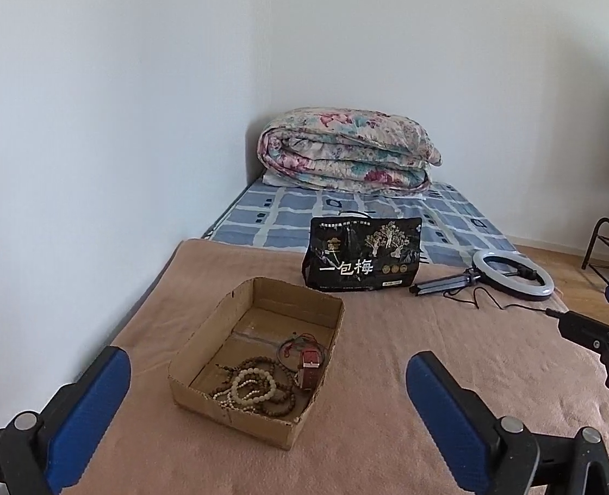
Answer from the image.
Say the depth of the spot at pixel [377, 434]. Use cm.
36.6cm
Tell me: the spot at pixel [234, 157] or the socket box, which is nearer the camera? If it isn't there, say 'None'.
None
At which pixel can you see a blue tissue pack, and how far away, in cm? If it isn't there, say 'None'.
None
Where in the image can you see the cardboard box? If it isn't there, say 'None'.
[204, 348]
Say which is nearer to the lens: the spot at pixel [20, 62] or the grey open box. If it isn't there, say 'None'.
None
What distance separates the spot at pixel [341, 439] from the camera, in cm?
35.8cm
